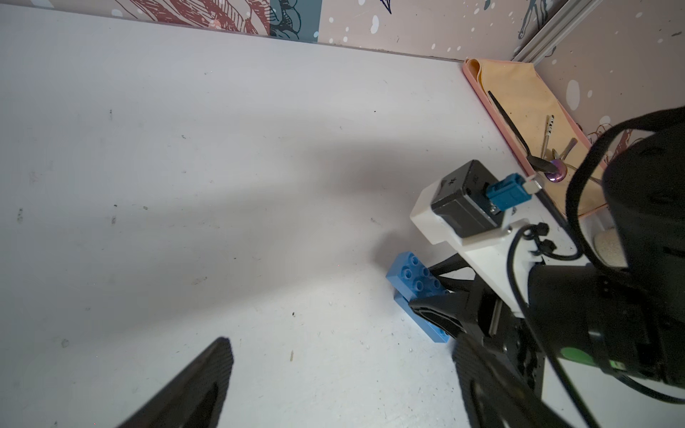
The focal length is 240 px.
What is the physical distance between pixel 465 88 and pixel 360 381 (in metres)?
0.538

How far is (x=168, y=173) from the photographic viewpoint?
24.8 cm

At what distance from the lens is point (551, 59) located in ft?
1.967

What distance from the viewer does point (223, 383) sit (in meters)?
0.090

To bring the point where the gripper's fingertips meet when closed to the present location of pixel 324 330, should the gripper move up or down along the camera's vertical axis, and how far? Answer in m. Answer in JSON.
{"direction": "down", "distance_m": 0.060}

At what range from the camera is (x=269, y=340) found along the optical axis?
0.714ft

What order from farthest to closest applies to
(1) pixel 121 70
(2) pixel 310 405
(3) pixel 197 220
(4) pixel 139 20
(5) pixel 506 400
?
(4) pixel 139 20 > (1) pixel 121 70 > (3) pixel 197 220 > (2) pixel 310 405 > (5) pixel 506 400

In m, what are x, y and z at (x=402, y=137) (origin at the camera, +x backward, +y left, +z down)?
(-0.382, -0.098, -0.107)

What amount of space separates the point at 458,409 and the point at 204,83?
453 millimetres

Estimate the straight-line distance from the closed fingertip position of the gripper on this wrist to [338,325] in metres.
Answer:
0.156

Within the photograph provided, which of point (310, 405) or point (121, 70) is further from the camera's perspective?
point (121, 70)

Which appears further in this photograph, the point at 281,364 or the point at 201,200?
the point at 201,200

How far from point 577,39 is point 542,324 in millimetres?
733

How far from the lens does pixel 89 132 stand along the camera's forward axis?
0.240 meters

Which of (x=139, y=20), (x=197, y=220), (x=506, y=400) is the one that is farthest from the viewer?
(x=139, y=20)

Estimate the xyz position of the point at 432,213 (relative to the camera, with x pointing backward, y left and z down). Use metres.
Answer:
(-0.143, -0.055, 0.002)

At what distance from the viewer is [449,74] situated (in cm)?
50.8

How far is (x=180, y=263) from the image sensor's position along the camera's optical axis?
0.220m

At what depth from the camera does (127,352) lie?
18.5 cm

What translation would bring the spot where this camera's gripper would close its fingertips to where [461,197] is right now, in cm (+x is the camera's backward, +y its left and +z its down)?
(-3.2, -6.4, -5.6)

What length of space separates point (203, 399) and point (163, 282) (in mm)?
173

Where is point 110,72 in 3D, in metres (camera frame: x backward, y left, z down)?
(-0.273, 0.263, -0.146)

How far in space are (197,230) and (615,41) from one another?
2.745ft

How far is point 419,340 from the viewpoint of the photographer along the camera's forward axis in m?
0.260

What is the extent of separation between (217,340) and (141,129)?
0.270 metres

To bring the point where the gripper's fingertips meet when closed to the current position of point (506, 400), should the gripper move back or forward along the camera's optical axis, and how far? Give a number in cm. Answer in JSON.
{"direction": "back", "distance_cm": 2.9}
